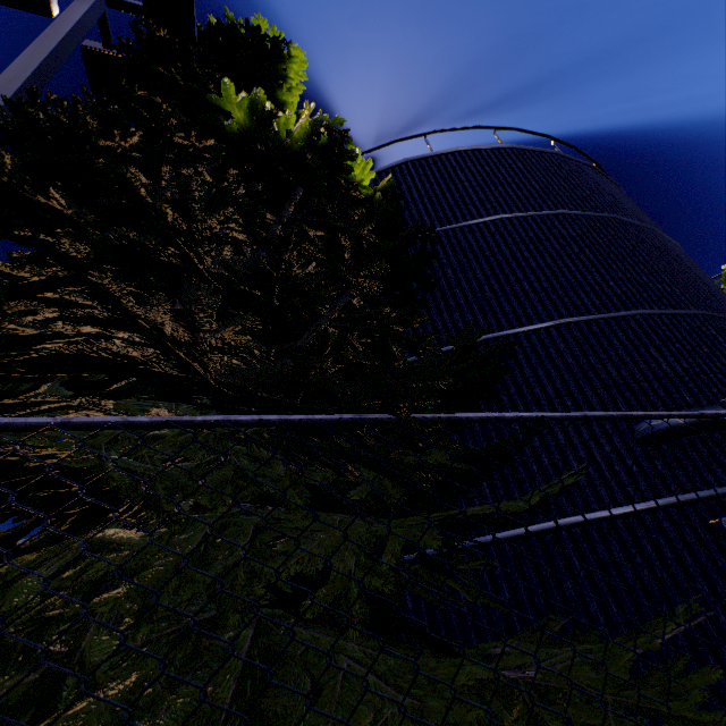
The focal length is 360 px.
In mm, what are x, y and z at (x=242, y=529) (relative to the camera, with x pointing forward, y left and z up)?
(2250, 749, -1030)

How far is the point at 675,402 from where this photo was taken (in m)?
5.59

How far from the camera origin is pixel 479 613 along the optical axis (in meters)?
4.55

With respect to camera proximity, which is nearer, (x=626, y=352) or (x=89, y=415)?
(x=89, y=415)

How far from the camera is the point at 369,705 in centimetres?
169

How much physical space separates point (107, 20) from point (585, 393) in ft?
29.2

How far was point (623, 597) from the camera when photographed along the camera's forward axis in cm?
429

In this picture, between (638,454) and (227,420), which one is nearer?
(227,420)

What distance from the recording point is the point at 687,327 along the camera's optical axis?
6641 mm

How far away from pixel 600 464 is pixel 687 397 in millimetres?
1999

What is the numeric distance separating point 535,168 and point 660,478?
8092mm

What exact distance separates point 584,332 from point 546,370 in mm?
1106

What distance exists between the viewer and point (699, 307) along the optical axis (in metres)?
7.12

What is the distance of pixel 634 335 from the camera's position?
6.32 m

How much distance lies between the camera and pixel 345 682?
1.88 meters

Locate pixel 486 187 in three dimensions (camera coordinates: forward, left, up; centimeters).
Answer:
(881, -299, 425)

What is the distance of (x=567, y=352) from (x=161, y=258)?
6.29m

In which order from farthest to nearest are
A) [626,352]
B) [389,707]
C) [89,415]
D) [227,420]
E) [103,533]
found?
[626,352] → [103,533] → [89,415] → [389,707] → [227,420]

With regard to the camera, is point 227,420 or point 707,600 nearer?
point 227,420

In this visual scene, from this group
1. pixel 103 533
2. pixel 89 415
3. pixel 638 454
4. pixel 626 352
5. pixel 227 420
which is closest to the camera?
pixel 227 420

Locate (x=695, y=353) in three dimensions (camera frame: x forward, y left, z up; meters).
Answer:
(6.24, -5.72, 0.17)

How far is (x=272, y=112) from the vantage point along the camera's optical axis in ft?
8.16

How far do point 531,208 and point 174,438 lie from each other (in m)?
8.93
